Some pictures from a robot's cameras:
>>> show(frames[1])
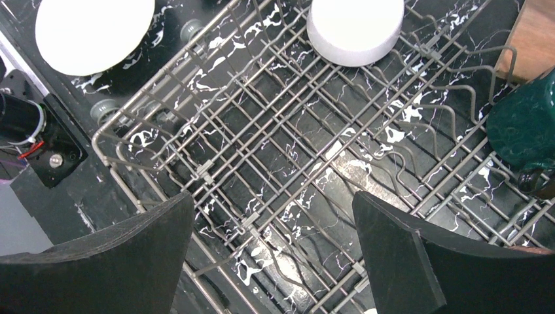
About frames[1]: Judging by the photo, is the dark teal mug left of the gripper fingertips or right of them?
right
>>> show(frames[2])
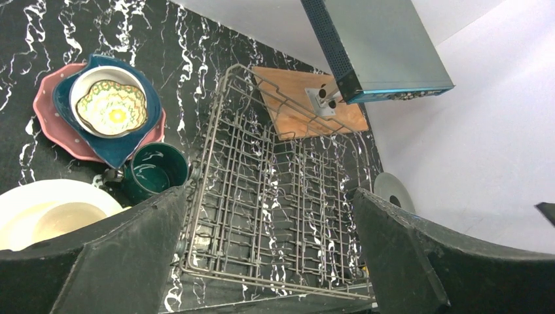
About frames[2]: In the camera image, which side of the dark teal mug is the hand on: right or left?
right
